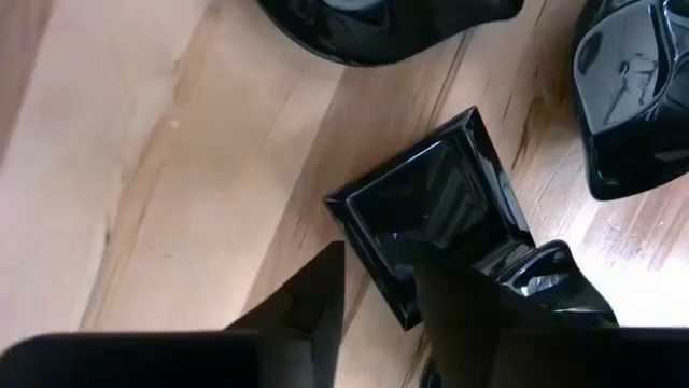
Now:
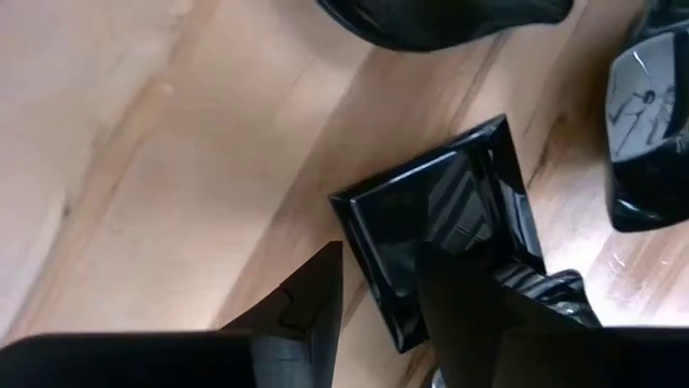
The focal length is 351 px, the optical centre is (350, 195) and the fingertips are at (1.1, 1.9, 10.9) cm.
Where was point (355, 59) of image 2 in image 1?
[334, 74]
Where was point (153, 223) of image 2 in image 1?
[179, 239]
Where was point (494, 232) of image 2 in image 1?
[484, 213]
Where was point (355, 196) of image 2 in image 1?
[350, 194]
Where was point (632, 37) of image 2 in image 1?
[595, 14]
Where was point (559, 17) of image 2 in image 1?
[512, 15]
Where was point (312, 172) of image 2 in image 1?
[309, 179]
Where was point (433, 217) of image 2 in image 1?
[425, 205]
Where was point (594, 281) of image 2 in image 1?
[591, 248]
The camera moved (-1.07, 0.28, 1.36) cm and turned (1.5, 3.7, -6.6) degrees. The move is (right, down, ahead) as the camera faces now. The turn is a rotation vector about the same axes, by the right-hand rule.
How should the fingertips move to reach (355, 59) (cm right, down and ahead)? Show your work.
Match in image 1: (334, 74)
Lens distortion: small
Without the rotation = (334, 74) rotated by (-1.5, -3.7, 6.6) degrees = (325, 81)
Parallax in x = 325 − 355 = -30 px
Pixels from centre = 325 − 350 = -25 px
Depth = (focal length × move right − pixels from centre × move ahead) ÷ parallax = (351 × (-1.07) − (-25) × 1.36) ÷ (-30) = (-375.57 − (-34)) ÷ (-30) = -341.57 ÷ (-30) = 11.4 cm
Right of the camera = (x − centre x) × depth ÷ focal length = (355 − 350) × 11.4 ÷ 351 = 0.2 cm
Down from the camera = (y − centre y) × depth ÷ focal length = (59 − 195) × 11.4 ÷ 351 = -4.4 cm
Offset = (right, down, depth) − fingertips = (0.2, -4.4, 11.4) − (1.1, 1.9, 10.9) = (-0.9, -6.3, 0.5) cm
Would the fingertips close on that exact spot? no
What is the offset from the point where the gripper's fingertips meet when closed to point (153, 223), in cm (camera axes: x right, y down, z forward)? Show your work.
Match in image 1: (179, 239)
Lens distortion: small
Without the rotation = (179, 239) rotated by (-1.5, -3.7, 6.6) degrees = (145, 228)
Parallax in x = 145 − 153 = -8 px, too small to triangulate
Estimated depth ≈ 11.2 cm
Right of the camera = (x − centre x) × depth ÷ focal length = (153 − 350) × 11.2 ÷ 351 = -6.3 cm
Down from the camera = (y − centre y) × depth ÷ focal length = (223 − 195) × 11.2 ÷ 351 = 0.9 cm
Offset = (right, down, depth) − fingertips = (-6.3, 0.9, 11.2) − (1.1, 1.9, 10.9) = (-7.4, -1.0, 0.3) cm
Would the fingertips close on that exact spot? no
